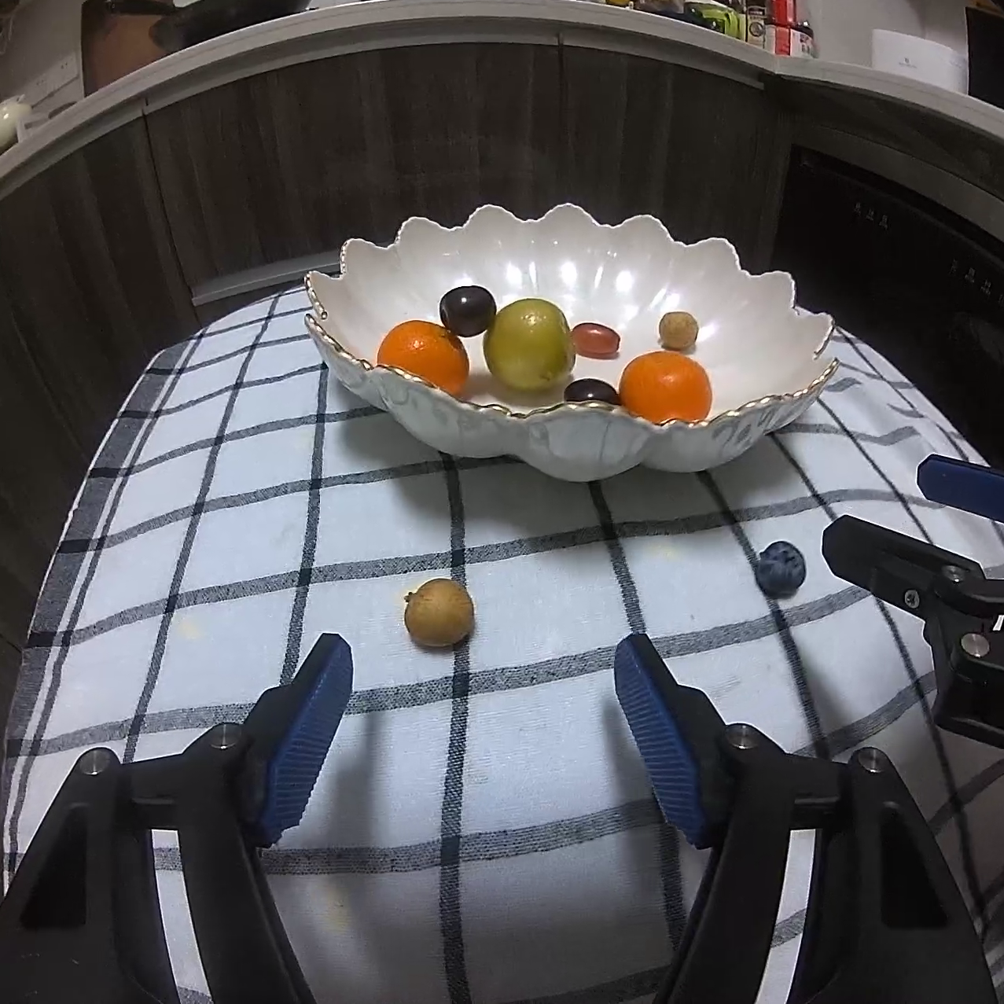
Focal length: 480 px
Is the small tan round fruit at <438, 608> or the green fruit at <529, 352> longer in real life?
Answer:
the green fruit
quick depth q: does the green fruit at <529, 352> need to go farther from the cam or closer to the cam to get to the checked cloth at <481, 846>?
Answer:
closer
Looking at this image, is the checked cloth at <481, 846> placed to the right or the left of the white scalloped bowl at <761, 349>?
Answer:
left
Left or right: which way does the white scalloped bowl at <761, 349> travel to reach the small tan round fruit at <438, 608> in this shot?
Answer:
left
